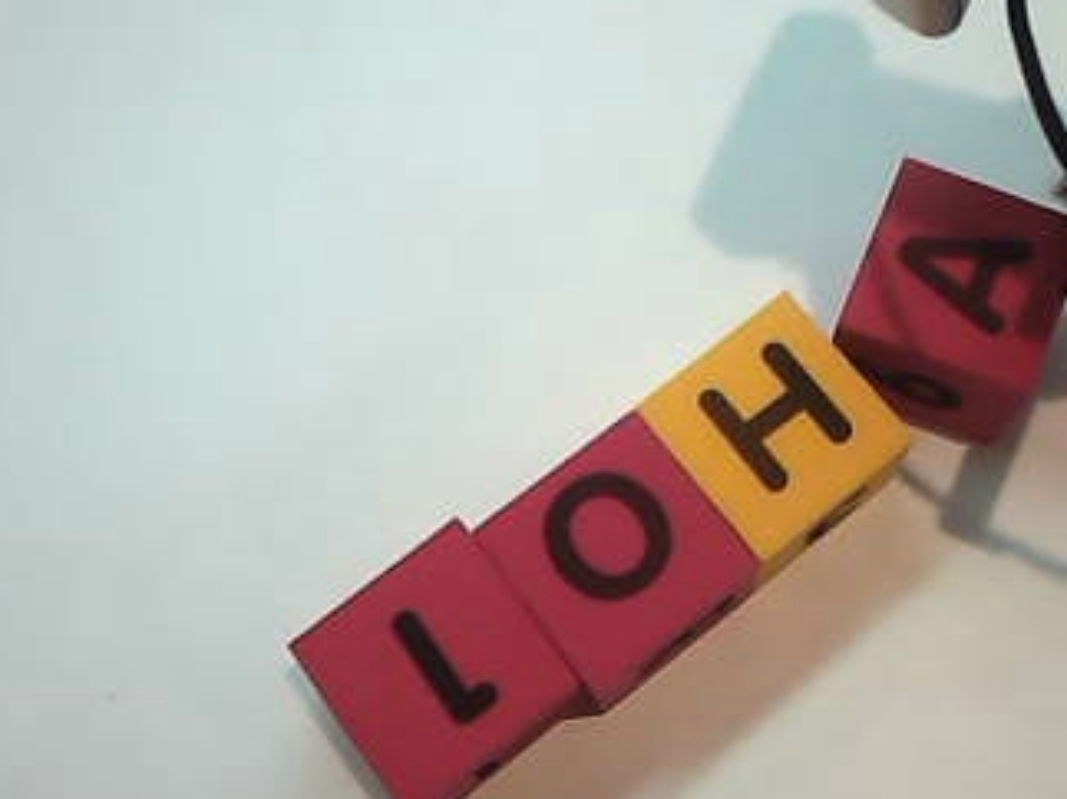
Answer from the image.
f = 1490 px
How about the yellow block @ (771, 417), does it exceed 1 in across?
Yes.
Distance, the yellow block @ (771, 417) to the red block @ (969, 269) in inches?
Around 2.5 in, point to point.
